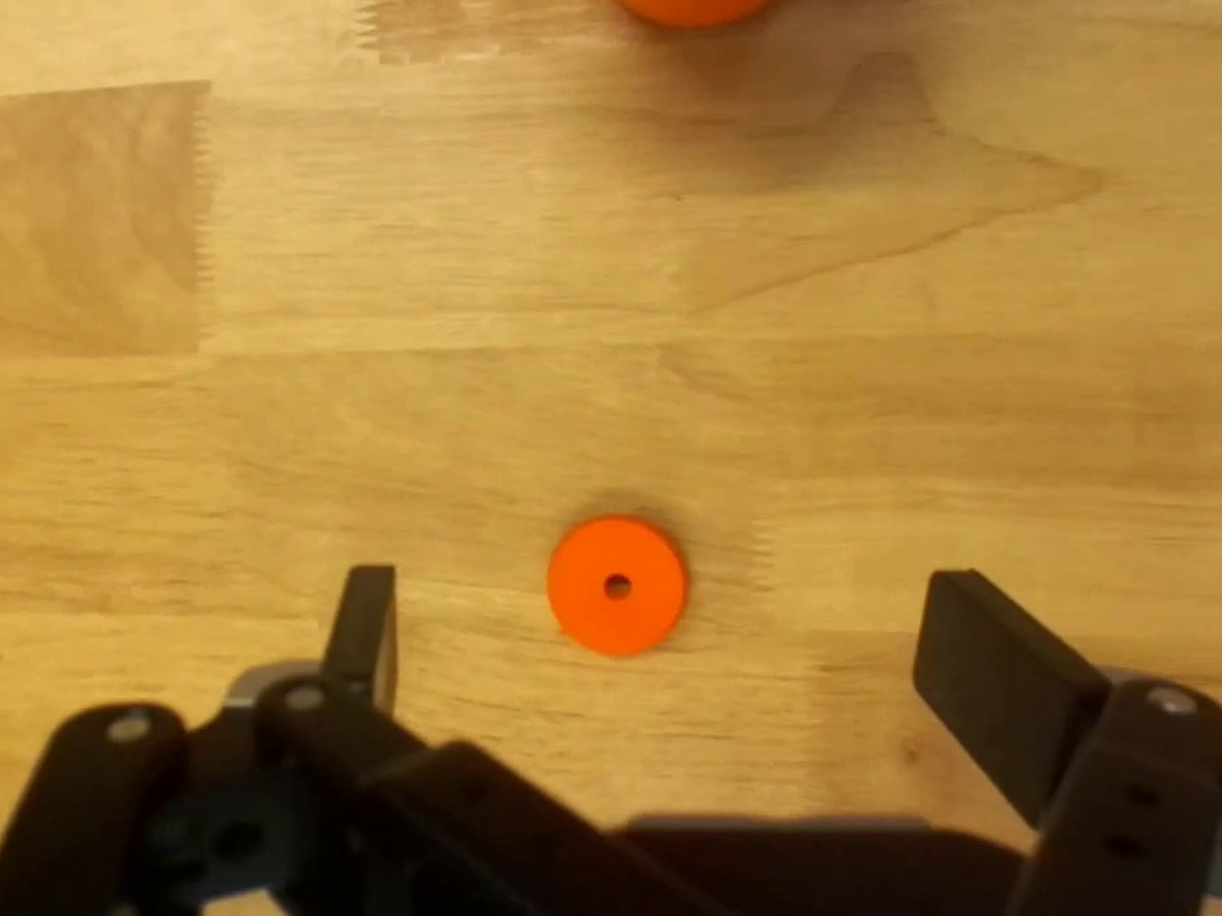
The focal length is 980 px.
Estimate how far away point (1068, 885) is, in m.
0.078
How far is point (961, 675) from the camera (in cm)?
14.7
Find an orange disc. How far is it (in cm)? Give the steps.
Location: (613, 578)
Edge pixels: (547, 586), (686, 586)
Apparent size = 686 − 547 = 139 px
Physical size ≈ 3.6 cm
Distance from the camera = focal length × physical size / apparent size = 980 × 3.6 / 139 = 25.4 cm
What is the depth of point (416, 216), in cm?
26.9
